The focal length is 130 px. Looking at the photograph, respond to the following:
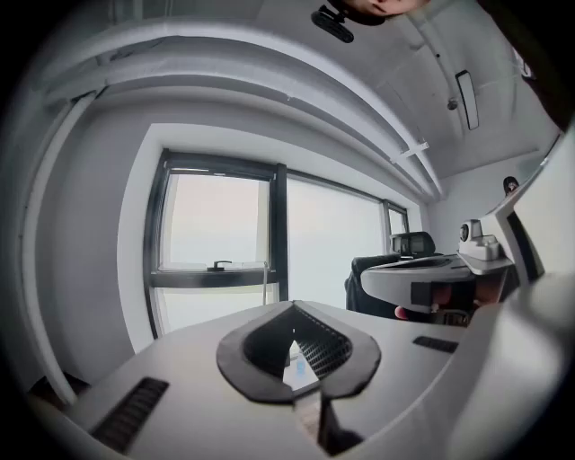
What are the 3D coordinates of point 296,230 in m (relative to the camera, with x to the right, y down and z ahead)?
(0.066, -0.006, 1.156)

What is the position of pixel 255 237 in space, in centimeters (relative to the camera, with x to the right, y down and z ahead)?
(-25.6, 5.0, 101.4)

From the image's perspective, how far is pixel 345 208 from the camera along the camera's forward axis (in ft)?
4.817

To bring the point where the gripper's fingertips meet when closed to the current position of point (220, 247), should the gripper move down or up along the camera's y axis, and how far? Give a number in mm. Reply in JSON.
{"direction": "down", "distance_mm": 63}

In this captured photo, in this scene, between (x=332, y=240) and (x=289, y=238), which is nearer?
(x=289, y=238)

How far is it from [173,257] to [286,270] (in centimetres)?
79.5

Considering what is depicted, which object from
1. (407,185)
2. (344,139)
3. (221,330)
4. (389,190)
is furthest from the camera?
(407,185)

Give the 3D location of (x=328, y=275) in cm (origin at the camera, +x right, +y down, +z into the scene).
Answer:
(37.4, 42.3, 123.3)

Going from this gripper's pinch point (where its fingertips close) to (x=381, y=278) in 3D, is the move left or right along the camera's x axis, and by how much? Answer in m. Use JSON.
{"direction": "right", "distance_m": 0.079}

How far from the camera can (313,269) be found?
1167mm

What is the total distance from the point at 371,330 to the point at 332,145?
4.104 ft

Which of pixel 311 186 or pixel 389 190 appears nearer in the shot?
pixel 311 186

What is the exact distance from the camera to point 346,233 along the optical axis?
4.653ft

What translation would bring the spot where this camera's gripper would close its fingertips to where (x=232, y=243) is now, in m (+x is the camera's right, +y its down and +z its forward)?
(-0.419, 0.039, 0.825)

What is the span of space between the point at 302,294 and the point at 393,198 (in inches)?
72.80

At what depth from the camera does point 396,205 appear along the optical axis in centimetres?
192.0

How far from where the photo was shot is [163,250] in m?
0.723

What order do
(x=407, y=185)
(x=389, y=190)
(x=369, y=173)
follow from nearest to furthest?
(x=369, y=173)
(x=389, y=190)
(x=407, y=185)

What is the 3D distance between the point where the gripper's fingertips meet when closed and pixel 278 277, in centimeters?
86.7

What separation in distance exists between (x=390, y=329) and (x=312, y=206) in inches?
49.41

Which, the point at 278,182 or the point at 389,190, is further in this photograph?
the point at 389,190

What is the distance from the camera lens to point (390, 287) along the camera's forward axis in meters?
0.101

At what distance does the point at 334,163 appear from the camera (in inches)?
40.75

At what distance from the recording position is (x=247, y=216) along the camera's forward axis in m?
1.004

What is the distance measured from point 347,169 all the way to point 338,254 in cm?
82.6

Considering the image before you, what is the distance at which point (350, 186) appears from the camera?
144.1cm

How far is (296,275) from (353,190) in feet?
3.857
